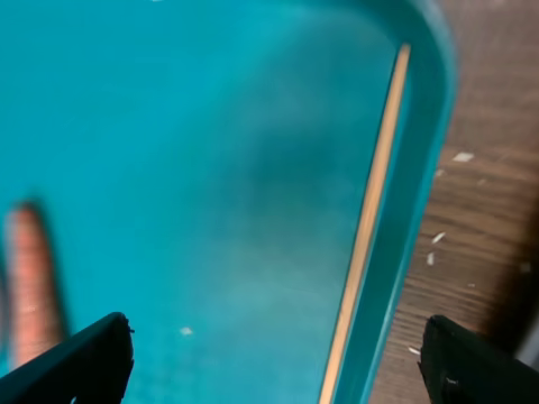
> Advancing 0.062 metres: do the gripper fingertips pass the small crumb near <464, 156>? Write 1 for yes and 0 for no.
0
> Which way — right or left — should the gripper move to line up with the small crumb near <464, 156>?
right
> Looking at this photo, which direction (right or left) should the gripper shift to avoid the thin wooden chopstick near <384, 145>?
left
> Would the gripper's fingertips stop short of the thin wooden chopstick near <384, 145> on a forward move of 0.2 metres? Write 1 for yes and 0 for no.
0
